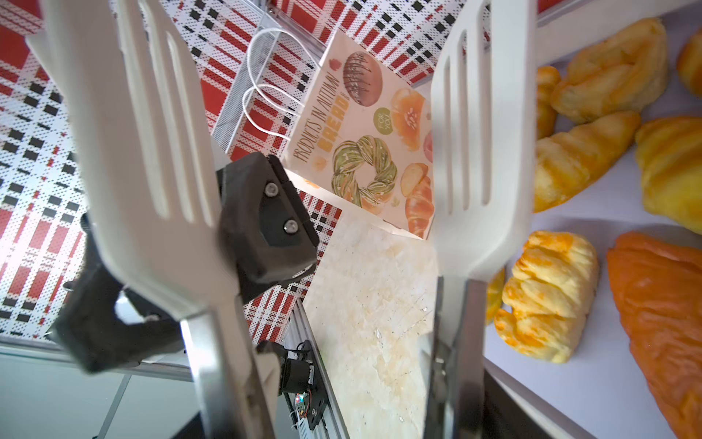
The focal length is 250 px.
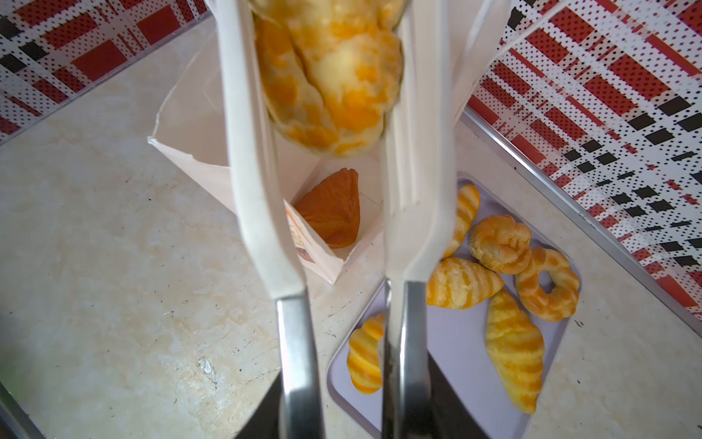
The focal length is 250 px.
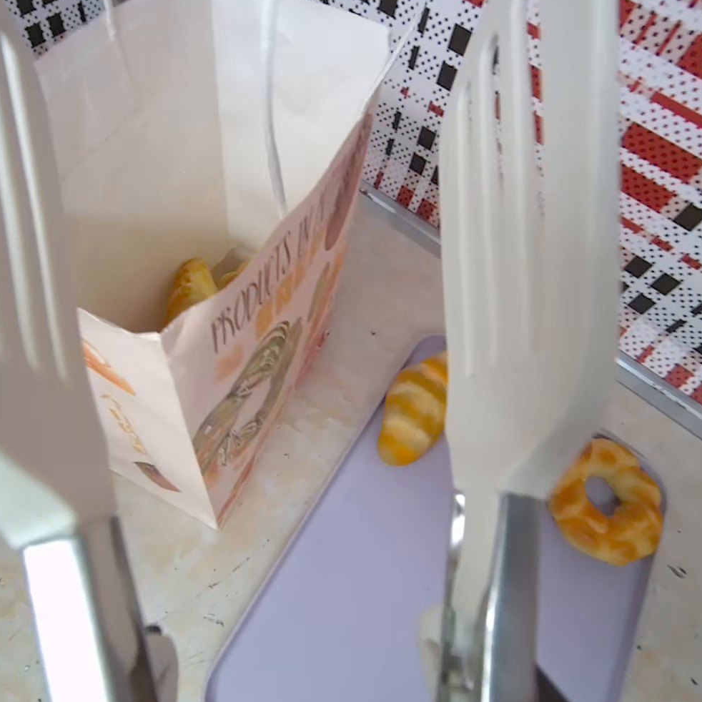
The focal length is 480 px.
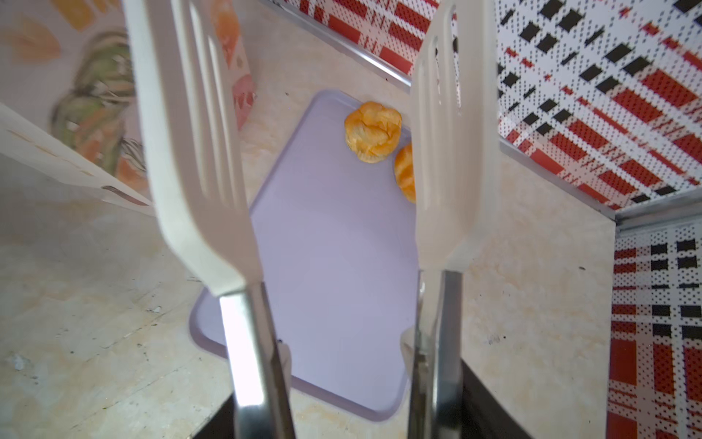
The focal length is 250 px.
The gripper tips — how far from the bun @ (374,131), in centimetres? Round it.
30 cm
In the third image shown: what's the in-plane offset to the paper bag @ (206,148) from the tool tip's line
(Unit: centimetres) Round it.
left: 7 cm, up: 7 cm
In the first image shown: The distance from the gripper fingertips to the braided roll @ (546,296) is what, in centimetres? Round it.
20 cm
